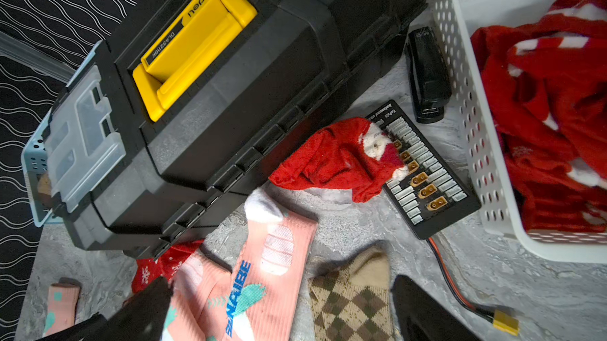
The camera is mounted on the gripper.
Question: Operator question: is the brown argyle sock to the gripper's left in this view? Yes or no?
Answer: No

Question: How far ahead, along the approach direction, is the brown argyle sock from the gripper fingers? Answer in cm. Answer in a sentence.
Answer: The approach depth from the fingertips to the brown argyle sock is about 10.4 cm.

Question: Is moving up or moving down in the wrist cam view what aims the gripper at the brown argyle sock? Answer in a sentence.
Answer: In the wrist camera frame, the gripper points at the brown argyle sock by going down.

